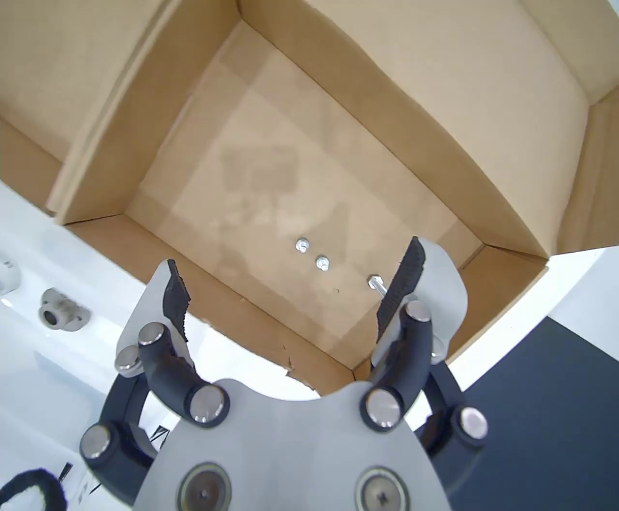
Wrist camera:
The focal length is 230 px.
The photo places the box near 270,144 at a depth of 20.6 centimetres.
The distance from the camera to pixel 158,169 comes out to 21.3 centimetres.
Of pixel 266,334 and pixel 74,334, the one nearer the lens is pixel 266,334.
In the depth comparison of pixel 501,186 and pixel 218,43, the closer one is pixel 501,186.
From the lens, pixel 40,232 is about 15.3 centimetres away.
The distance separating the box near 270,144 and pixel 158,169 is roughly 10.6 centimetres.
